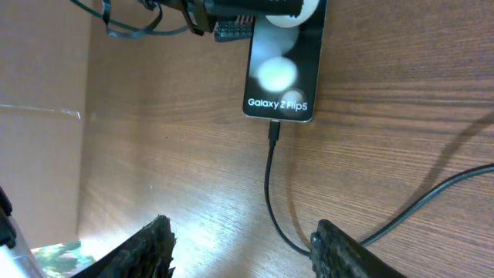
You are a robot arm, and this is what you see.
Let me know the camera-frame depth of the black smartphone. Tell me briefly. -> Approximately 242 millimeters.
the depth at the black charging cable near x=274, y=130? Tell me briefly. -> 260 millimeters or so.
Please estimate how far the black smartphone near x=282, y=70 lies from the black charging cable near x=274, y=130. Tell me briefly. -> ~61 millimeters
